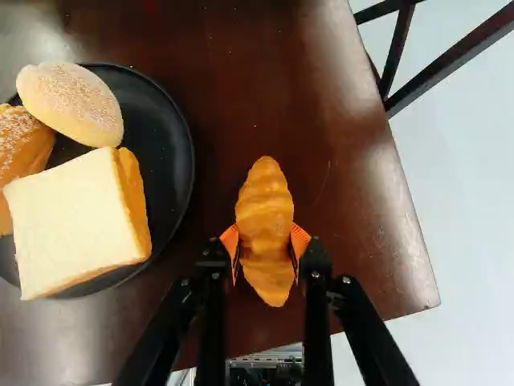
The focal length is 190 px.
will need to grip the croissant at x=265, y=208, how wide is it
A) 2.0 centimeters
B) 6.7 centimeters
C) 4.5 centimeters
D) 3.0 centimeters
C) 4.5 centimeters
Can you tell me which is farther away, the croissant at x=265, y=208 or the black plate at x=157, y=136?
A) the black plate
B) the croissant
A) the black plate
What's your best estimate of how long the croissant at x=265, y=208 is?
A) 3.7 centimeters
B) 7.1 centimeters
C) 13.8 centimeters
C) 13.8 centimeters
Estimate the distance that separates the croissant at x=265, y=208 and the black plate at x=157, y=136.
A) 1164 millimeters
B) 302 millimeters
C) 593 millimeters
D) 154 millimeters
D) 154 millimeters
